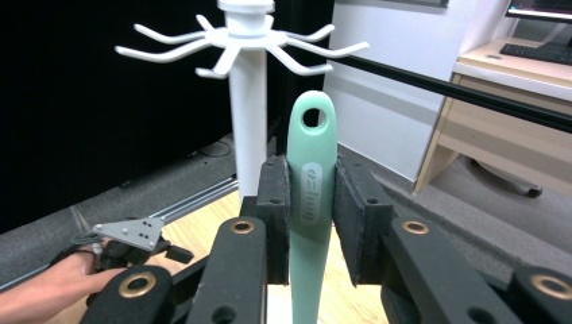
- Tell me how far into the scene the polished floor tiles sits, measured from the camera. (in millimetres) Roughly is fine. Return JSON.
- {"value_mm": null}
- Is the mint-green spatula less than 86 millimetres away from where the picture was taken? Return JSON.
- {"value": false}
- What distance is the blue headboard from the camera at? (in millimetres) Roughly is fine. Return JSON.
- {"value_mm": null}
- Need depth of the spot at (480,96) from the camera. (in millimetres) Roughly is fine. Return JSON.
- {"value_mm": 927}
